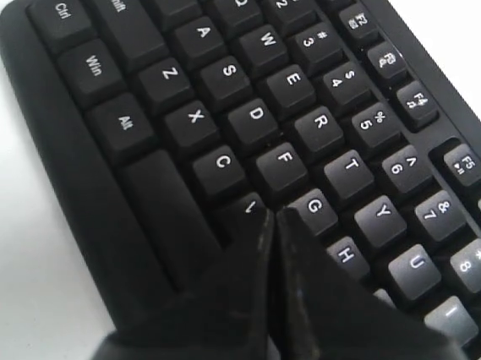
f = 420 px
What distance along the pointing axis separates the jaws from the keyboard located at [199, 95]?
1.9 in
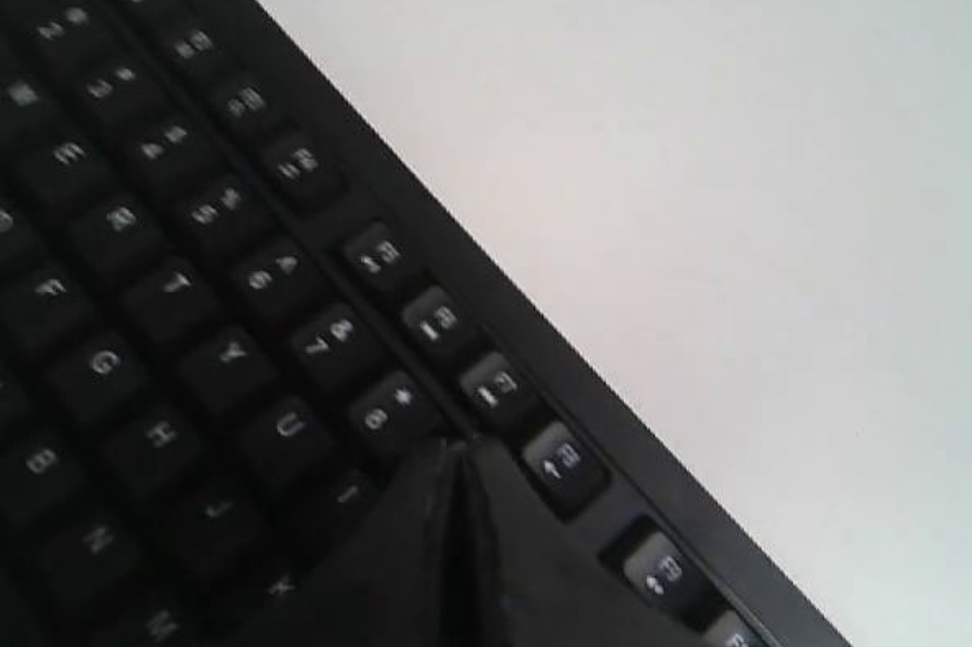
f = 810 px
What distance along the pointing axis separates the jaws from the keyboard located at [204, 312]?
2.1 in
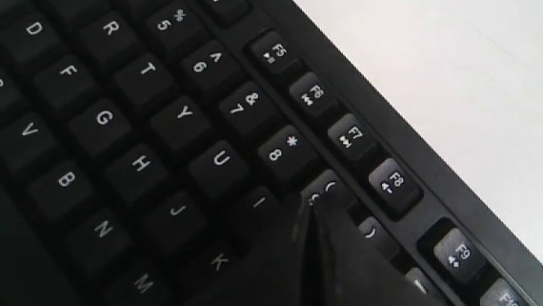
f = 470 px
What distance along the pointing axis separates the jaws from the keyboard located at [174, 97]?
1.7 in
